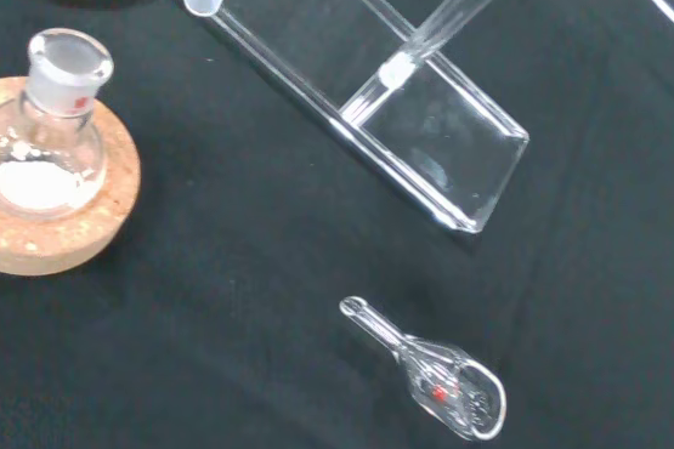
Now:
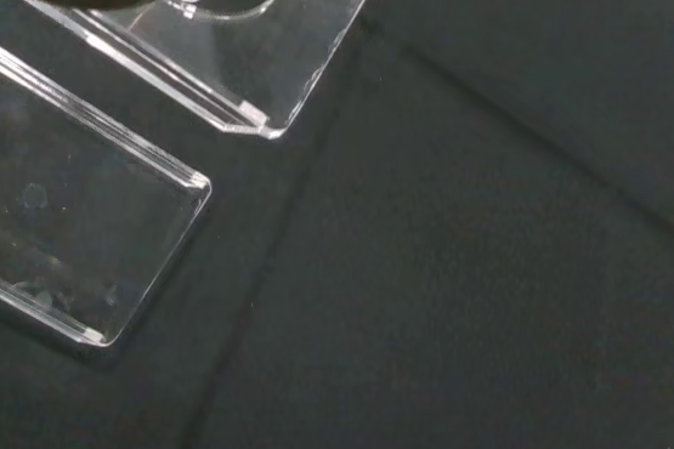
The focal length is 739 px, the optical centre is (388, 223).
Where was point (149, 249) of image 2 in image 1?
[491, 175]
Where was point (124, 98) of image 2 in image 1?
[471, 68]
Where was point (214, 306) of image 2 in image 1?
[529, 222]
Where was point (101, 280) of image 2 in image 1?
[466, 190]
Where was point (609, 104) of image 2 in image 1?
out of view
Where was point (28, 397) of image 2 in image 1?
[433, 258]
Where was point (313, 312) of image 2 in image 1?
[588, 240]
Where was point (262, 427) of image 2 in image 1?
[562, 313]
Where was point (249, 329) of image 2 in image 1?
[550, 243]
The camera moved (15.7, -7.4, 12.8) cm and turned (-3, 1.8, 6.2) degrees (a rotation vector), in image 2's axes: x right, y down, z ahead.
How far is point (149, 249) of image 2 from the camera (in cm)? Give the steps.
Match in image 1: (491, 175)
Lens distortion: small
With the camera's turn undone = (491, 175) rotated by (3, -1.8, -6.2) degrees = (460, 127)
Disparity in x = 460 - 149 = 311 px
Pixels from centre = 460 - 388 = 72 px
Depth = (focal length * move right - pixels from centre * move ahead) / disparity = (739 * 15.7 - 72 * 12.8) / 311 = (11602.3 - 921.6) / 311 = 10680.7 / 311 = 34.3 cm
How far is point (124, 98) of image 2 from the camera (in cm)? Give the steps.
Match in image 1: (471, 68)
Lens distortion: small
With the camera's turn undone = (471, 68) rotated by (3, -1.8, -6.2) degrees = (429, 21)
Disparity in x = 429 - 124 = 305 px
Pixels from centre = 429 - 388 = 41 px
Depth = (focal length * move right - pixels from centre * move ahead) / disparity = (739 * 15.7 - 41 * 12.8) / 305 = (11602.3 - 524.8) / 305 = 11077.5 / 305 = 36.3 cm
